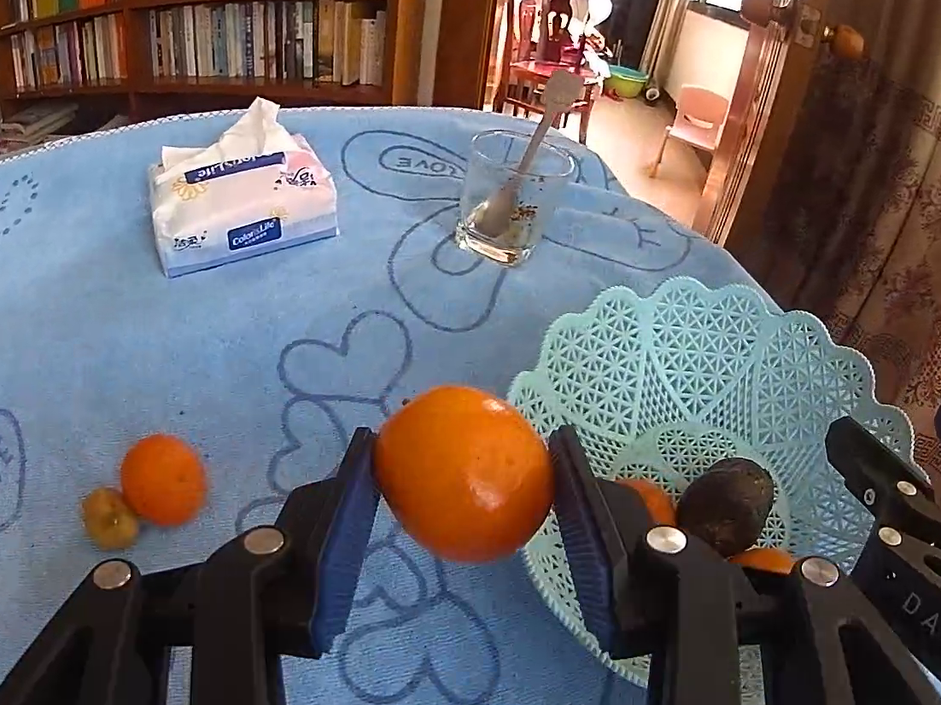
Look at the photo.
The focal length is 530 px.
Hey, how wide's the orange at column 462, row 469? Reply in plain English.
The orange at column 462, row 469 has a width of 3.4 cm.
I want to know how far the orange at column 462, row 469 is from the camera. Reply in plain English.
Measured from the camera, the orange at column 462, row 469 is 10.0 cm away.
